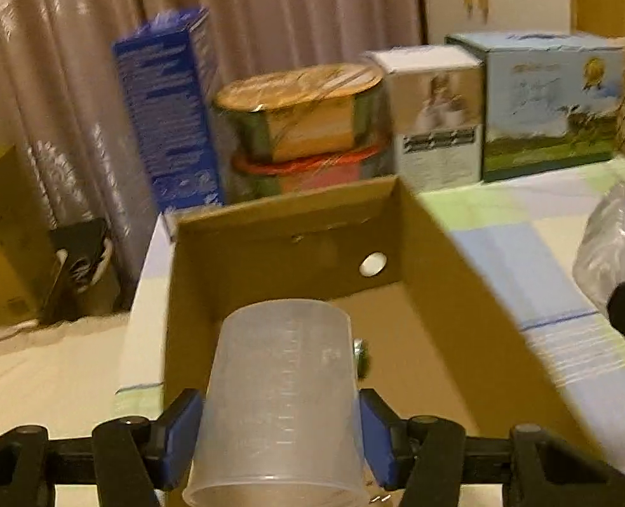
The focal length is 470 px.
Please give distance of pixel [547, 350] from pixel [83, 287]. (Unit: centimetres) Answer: Roughly 134 centimetres.
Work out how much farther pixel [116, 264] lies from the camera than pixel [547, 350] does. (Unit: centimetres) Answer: Roughly 123 centimetres.
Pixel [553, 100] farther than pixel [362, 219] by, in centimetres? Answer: Roughly 16 centimetres.
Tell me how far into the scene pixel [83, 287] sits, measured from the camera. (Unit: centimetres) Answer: Roughly 137 centimetres.
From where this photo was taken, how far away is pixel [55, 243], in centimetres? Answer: Roughly 150 centimetres.
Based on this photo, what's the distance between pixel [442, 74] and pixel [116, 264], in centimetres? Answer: Roughly 142 centimetres.
